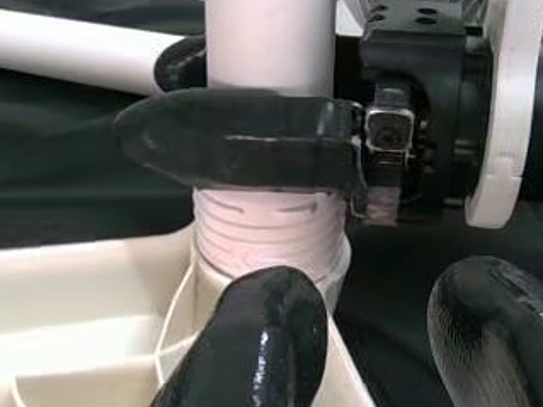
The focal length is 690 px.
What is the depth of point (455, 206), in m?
0.20
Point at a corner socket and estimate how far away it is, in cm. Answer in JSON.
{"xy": [264, 239], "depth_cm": 19.7}
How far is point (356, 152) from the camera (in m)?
0.17
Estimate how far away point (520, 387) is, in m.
0.07
